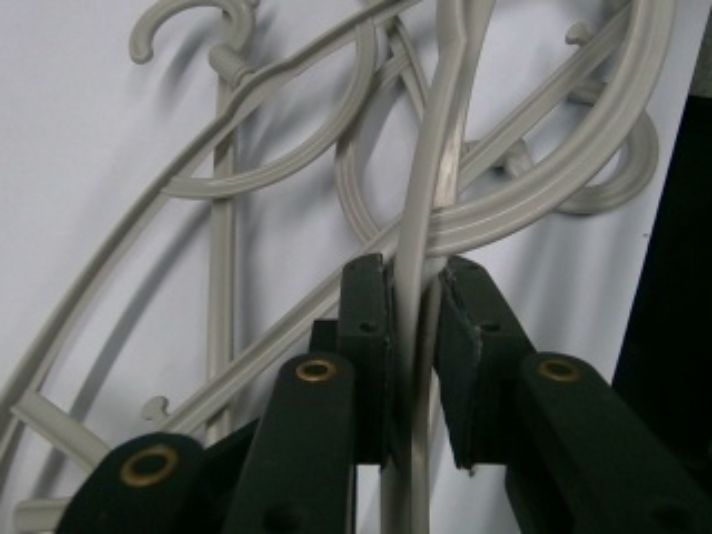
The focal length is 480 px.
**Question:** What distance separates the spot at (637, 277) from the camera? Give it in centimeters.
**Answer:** I'd say 18.3 centimetres.

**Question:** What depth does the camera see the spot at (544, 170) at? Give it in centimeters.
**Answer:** Approximately 9.5 centimetres.

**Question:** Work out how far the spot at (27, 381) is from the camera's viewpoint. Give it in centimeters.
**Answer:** Roughly 19.0 centimetres from the viewpoint.

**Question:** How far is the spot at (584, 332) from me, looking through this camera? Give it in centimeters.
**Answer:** Somewhere near 18.1 centimetres.

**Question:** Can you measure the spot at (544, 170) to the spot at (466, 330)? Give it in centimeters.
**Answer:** That's roughly 3.8 centimetres.

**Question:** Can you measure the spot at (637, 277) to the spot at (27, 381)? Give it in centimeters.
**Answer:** Roughly 24.1 centimetres.

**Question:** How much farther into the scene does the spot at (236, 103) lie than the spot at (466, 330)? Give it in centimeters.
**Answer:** Just about 13.7 centimetres.

